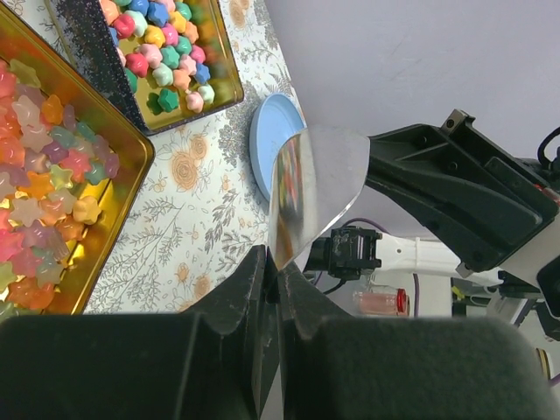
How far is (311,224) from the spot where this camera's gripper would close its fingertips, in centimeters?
3.1

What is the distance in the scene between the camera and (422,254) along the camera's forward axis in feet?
1.796

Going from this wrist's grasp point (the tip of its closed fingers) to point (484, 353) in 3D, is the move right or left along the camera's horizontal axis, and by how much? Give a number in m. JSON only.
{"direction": "right", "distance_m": 0.021}

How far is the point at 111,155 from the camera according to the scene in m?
0.302

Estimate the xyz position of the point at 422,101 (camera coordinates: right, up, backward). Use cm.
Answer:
(29.0, 21.8, -66.2)

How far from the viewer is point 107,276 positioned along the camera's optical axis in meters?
0.305

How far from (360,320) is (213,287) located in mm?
62

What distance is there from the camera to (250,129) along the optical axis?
1.673ft

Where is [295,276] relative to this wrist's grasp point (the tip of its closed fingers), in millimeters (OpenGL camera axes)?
(9, -2, 38)

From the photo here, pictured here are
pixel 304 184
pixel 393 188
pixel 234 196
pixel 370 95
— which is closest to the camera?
pixel 304 184

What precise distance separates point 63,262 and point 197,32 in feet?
0.995

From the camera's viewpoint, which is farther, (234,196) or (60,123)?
(234,196)

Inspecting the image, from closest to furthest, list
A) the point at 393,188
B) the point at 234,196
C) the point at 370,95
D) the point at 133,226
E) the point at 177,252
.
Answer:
the point at 393,188 → the point at 133,226 → the point at 177,252 → the point at 234,196 → the point at 370,95

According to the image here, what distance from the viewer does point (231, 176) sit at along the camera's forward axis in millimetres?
479

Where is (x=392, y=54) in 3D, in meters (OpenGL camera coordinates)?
(0.219, 0.291, -0.625)

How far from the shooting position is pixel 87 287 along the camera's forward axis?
237 millimetres

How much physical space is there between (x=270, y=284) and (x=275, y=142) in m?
0.488

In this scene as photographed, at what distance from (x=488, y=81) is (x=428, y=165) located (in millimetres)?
500

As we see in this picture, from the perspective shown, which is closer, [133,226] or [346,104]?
[133,226]

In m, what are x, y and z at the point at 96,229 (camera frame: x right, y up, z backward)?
(-0.142, -0.013, -0.275)

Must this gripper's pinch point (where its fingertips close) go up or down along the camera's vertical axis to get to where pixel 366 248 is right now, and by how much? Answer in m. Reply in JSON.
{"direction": "down", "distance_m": 0.040}

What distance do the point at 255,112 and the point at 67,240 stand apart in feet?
1.093

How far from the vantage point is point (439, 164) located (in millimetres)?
233

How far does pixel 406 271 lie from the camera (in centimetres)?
55.7

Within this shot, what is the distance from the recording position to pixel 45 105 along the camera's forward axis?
25.2 centimetres

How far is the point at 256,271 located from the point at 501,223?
172mm
